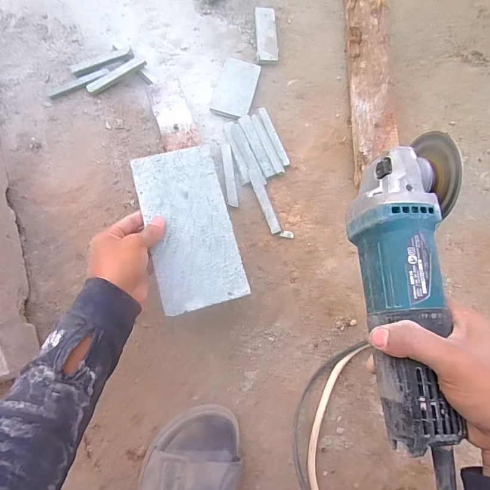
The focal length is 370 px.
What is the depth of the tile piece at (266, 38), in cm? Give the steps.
Endpoints: (264, 7), (268, 63)
Actual size ≈ 9.3 cm
Size in pixels = √((268 − 264)² + (63 − 7)²) = 56 px
Distance from the camera = focal length × actual size / size in pixels = 370 × 9.3 / 56 = 61.4 cm
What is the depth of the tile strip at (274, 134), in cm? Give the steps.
Endpoints: (259, 107), (288, 166)
Actual size ≈ 9.9 cm
Size in pixels = √((288 − 259)² + (166 − 107)²) = 66 px
Distance from the camera = focal length × actual size / size in pixels = 370 × 9.9 / 66 = 55.5 cm
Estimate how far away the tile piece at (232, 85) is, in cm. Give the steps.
Endpoints: (243, 61), (227, 117)
Actual size ≈ 9.2 cm
Size in pixels = √((243 − 227)² + (117 − 61)²) = 58 px
Distance from the camera = focal length × actual size / size in pixels = 370 × 9.2 / 58 = 58.7 cm
